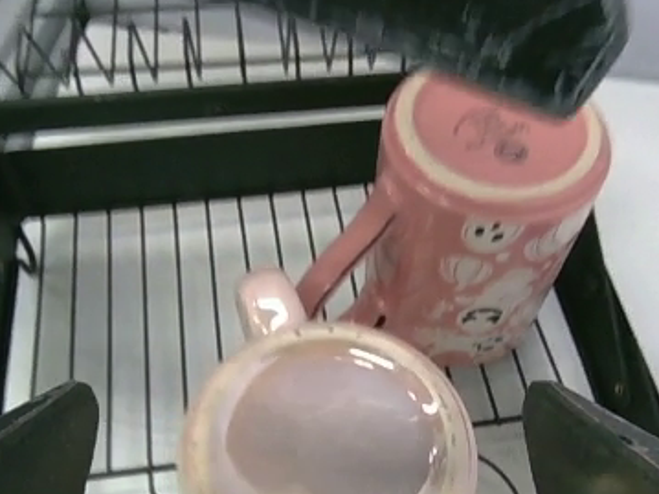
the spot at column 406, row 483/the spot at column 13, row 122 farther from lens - the spot at column 13, row 122
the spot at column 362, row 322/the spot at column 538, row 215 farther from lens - the spot at column 362, row 322
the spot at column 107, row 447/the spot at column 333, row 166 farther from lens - the spot at column 333, row 166
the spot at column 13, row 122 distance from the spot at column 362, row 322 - 18 cm
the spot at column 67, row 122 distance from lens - 31 cm
